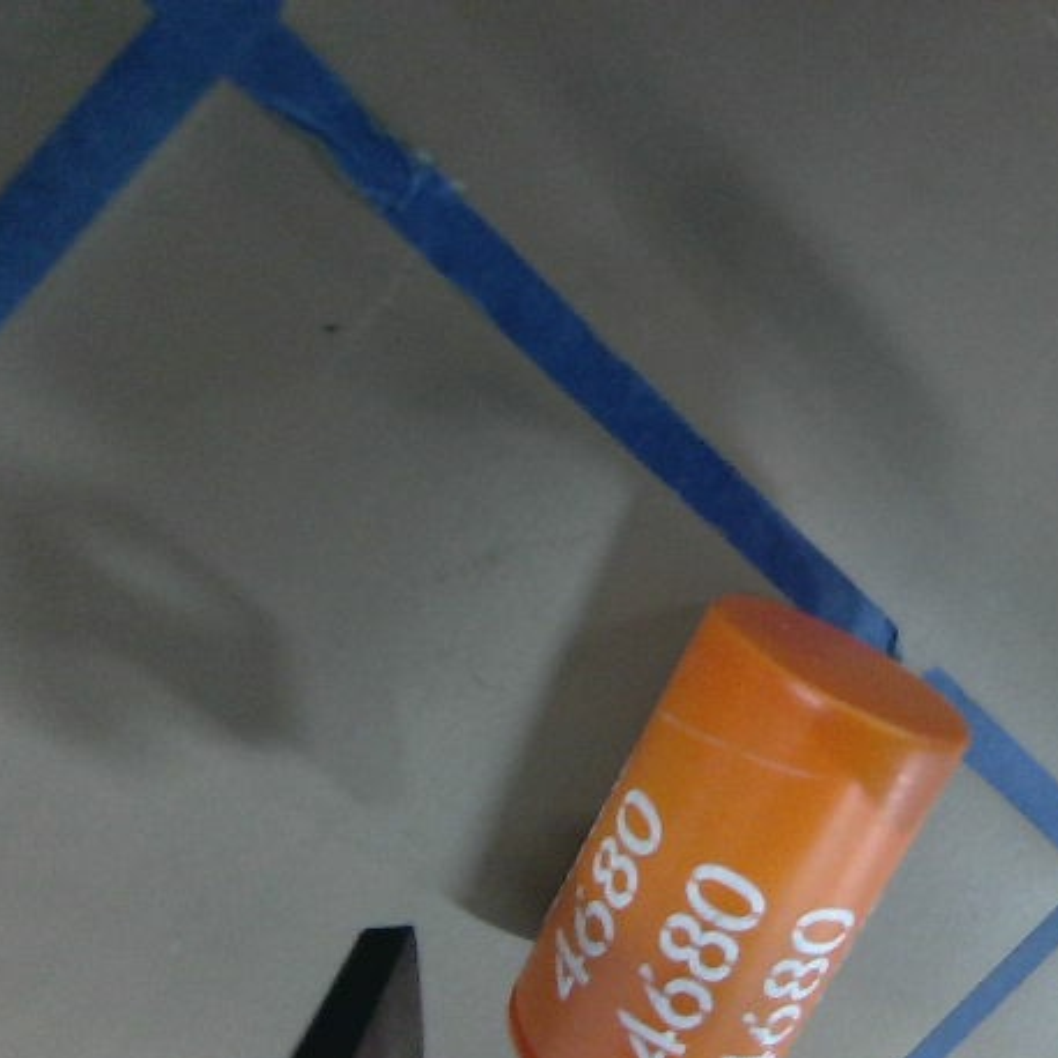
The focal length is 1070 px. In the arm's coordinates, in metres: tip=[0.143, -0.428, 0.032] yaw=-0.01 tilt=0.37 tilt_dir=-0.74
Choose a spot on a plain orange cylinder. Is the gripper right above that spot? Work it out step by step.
Plain orange cylinder: pixel (795, 758)
Spot straight below the gripper: (732, 935)
Offset right in the image ≈ 0.011 m
Offset up in the image ≈ 0.027 m
Image right, in the arm's axes = (cos(yaw), sin(yaw)) = (cos(-0.01), sin(-0.01)) = (1.000, -0.010)
Image up, in the arm's axes = (-sin(yaw), cos(yaw)) = (0.010, 1.000)
Move = offset right × image right + offset up × image up = 0.011 × (1.000, -0.010) + 0.027 × (0.010, 1.000) = (0.011, 0.027) m
Target = tip + move = (0.143, -0.428) + (0.011, 0.027) = (0.154, -0.401) m
Distance to move = √(0.011² + 0.027²) = 0.029 m
Lined up (within 0.02 m)? 0.029 ≥ 0.02, so no
